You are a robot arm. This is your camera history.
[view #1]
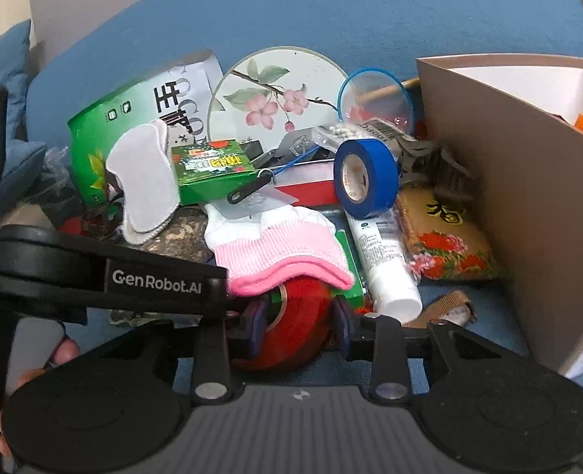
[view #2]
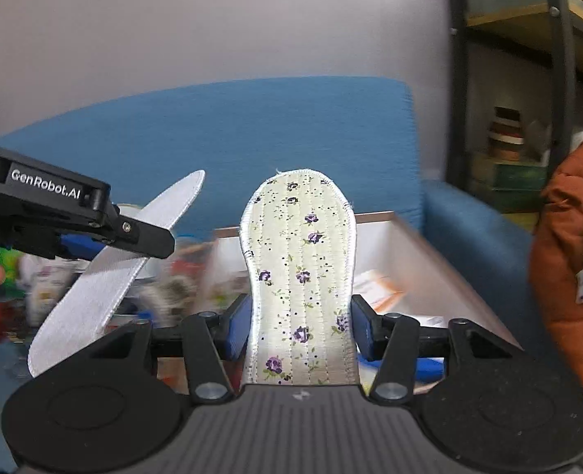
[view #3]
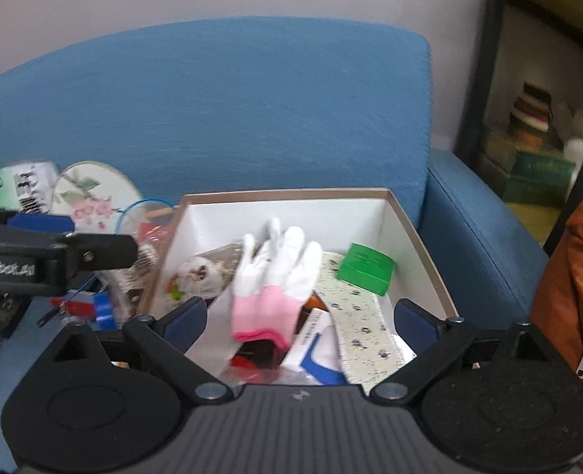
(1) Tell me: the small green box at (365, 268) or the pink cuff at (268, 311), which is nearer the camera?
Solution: The pink cuff is nearer the lens.
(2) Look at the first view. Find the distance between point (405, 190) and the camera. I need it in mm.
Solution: Depth: 221 mm.
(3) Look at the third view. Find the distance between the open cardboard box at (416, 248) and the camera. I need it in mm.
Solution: The open cardboard box at (416, 248) sits about 301 mm away.
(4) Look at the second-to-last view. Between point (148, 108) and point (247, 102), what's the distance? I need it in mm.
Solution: Best guess: 169 mm.
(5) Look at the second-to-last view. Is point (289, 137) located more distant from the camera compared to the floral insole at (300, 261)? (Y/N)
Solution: Y.
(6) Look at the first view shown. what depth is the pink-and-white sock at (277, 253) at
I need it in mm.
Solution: Roughly 144 mm from the viewpoint.
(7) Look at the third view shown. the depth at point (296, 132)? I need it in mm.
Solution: Maybe 373 mm.
